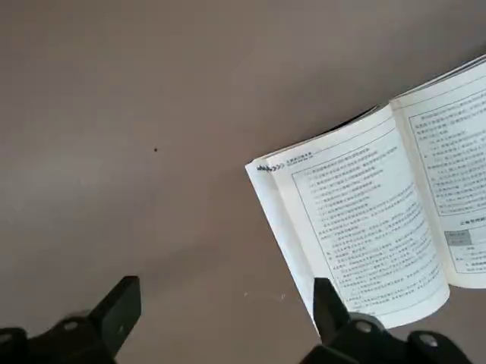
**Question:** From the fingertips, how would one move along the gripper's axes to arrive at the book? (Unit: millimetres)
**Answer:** 136 to the right, 15 up, 144 forward

